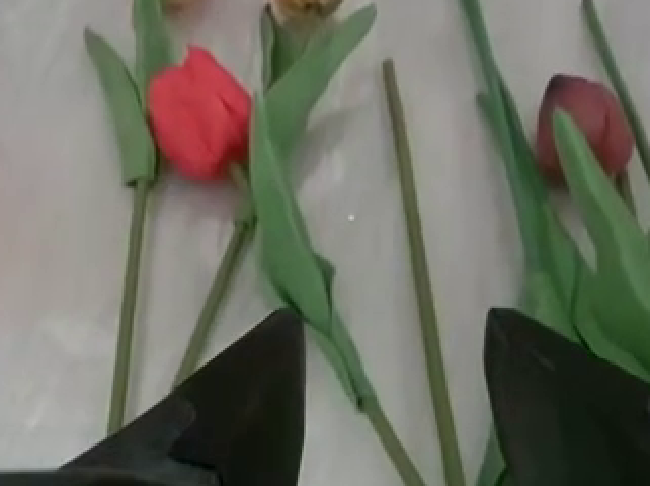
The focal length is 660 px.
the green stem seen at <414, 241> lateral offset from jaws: 0.7 inches to the right
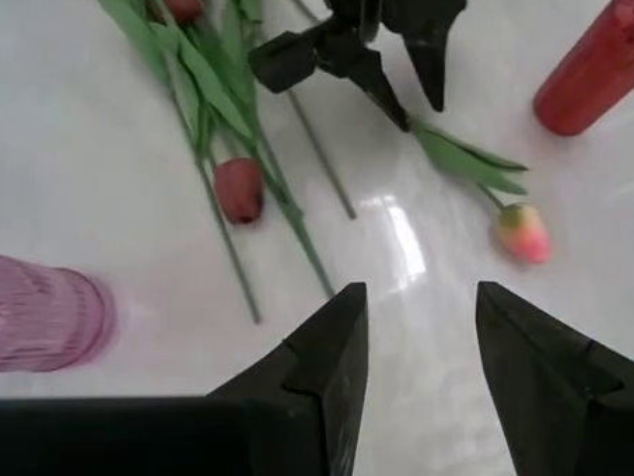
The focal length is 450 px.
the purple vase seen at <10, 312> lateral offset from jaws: 7.4 inches to the left
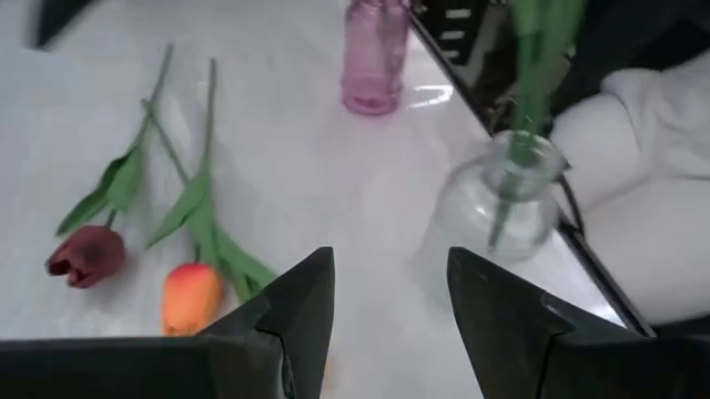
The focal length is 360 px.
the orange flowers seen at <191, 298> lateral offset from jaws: 4.5 inches to the left
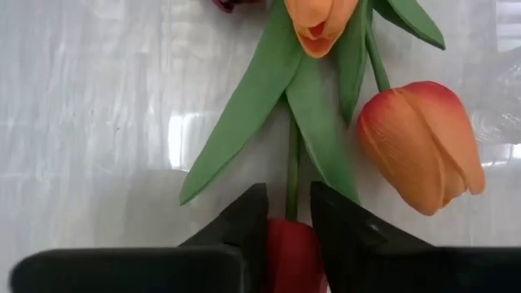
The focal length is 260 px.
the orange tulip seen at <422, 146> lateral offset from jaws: 1.7 inches to the right
